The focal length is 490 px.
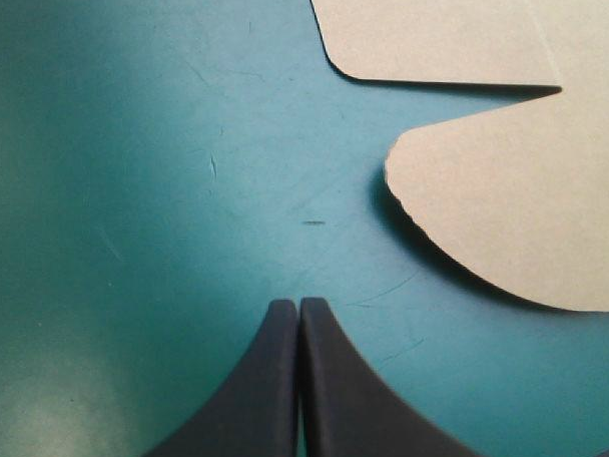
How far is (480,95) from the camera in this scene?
8.90 inches

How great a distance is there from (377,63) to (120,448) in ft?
0.638

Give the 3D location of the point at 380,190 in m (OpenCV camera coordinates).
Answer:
(0.033, -0.017, 0.217)

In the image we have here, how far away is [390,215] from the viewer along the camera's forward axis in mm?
215

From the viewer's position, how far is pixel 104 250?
20.8 centimetres

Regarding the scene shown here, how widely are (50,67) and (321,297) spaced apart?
159 millimetres

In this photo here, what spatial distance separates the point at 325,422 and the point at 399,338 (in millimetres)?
142

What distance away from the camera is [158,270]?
207 millimetres

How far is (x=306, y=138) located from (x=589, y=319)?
5.51 inches

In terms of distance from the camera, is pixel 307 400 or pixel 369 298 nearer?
pixel 307 400

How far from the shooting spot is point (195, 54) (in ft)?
0.736

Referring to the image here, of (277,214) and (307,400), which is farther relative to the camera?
(277,214)

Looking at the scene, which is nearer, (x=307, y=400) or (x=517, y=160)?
(x=307, y=400)

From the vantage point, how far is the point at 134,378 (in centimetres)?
20.0

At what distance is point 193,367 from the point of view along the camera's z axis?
7.93 inches

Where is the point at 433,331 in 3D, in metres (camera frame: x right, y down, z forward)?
(0.053, 0.042, 0.208)

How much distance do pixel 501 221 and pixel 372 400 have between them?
0.161 meters

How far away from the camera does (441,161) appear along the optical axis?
0.220 meters

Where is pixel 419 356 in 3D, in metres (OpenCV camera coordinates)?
(0.046, 0.052, 0.206)

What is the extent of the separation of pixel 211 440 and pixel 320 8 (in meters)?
0.212

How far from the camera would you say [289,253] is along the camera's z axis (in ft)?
0.691
